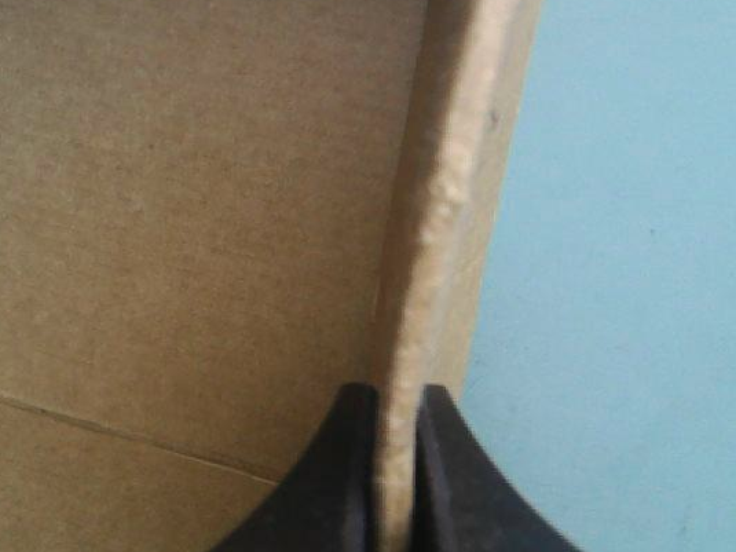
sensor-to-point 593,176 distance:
36.5 centimeters
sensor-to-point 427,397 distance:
11.2 centimeters
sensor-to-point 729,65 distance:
37.9 centimeters
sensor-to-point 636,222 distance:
35.8 centimeters
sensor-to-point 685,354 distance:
33.9 centimeters
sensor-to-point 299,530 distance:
7.6 centimeters
